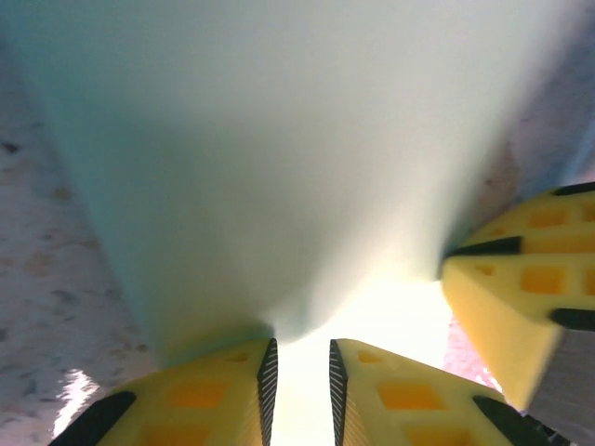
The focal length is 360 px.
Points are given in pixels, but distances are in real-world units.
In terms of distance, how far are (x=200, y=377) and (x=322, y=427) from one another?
0.272ft

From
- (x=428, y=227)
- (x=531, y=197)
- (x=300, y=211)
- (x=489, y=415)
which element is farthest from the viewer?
(x=531, y=197)

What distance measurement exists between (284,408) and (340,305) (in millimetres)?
41

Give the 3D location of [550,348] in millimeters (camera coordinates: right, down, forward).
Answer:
(56, 28, 80)

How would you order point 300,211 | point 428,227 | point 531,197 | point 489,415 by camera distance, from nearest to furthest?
point 489,415 < point 300,211 < point 428,227 < point 531,197

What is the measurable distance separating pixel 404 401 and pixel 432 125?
59 mm

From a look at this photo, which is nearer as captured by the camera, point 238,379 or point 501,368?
point 238,379

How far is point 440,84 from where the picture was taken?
0.256ft

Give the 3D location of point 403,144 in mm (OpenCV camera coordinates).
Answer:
(24, -18, 82)

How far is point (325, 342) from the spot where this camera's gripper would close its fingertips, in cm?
1.5

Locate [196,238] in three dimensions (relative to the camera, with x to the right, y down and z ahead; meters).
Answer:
(-0.019, 0.003, 0.067)

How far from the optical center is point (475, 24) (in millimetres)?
75

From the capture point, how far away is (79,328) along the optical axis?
6.5 cm

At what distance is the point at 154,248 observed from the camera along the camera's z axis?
6.4cm

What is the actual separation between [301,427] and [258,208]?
9.2 cm

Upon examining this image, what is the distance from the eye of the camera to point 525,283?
0.308 feet

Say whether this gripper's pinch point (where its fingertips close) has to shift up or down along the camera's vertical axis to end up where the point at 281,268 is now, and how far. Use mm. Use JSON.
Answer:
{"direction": "up", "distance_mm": 24}

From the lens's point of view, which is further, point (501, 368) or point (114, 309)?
point (501, 368)

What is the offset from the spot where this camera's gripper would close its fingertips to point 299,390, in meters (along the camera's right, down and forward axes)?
(-0.001, 0.018, 0.019)

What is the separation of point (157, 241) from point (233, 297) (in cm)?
2.3

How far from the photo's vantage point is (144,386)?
0.06 m

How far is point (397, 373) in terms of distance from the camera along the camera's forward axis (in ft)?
0.23

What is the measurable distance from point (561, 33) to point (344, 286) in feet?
0.28

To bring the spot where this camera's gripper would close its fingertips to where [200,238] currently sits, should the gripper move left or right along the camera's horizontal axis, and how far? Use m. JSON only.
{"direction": "left", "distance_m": 0.019}

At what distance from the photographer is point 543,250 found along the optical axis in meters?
0.10

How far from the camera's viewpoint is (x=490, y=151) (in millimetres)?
99
